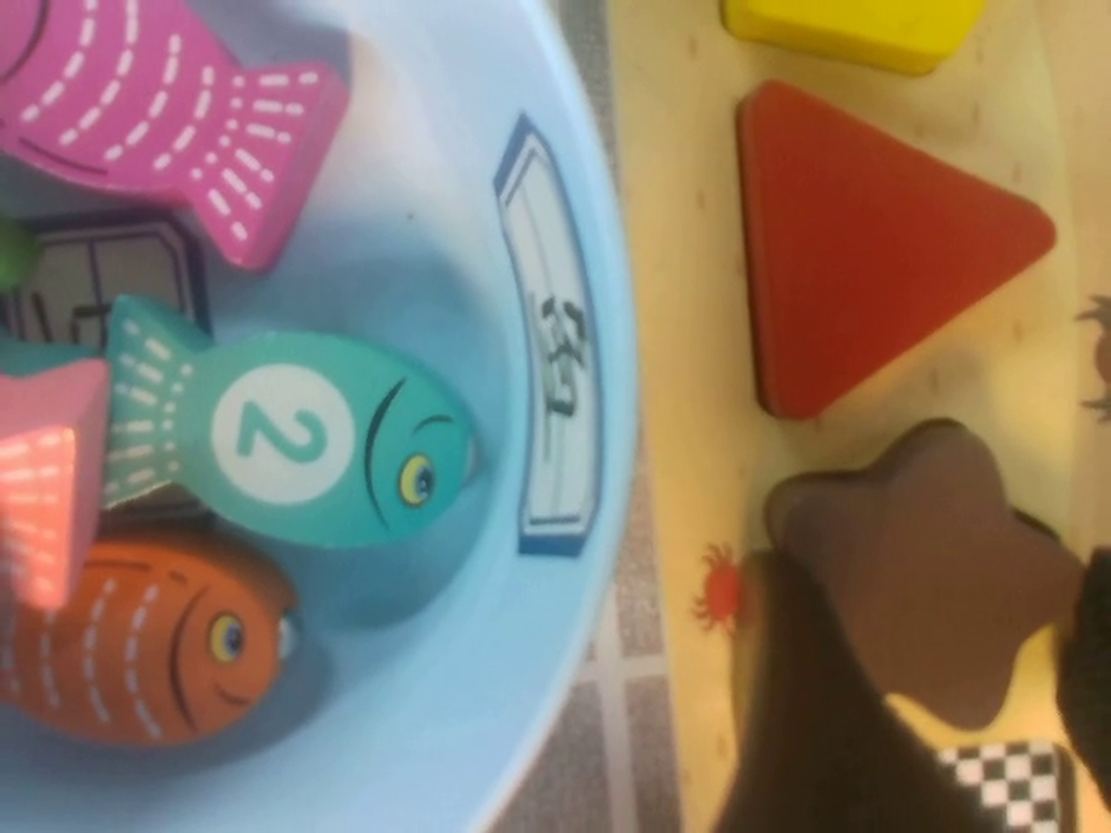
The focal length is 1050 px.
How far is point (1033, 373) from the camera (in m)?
0.12
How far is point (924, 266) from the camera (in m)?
0.11
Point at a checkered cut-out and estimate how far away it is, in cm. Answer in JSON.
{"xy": [1005, 785], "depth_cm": 12.8}
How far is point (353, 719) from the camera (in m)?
0.12
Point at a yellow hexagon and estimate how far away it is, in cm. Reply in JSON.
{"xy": [853, 28], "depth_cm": 10.9}
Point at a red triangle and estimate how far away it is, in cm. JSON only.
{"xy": [853, 245], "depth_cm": 11.3}
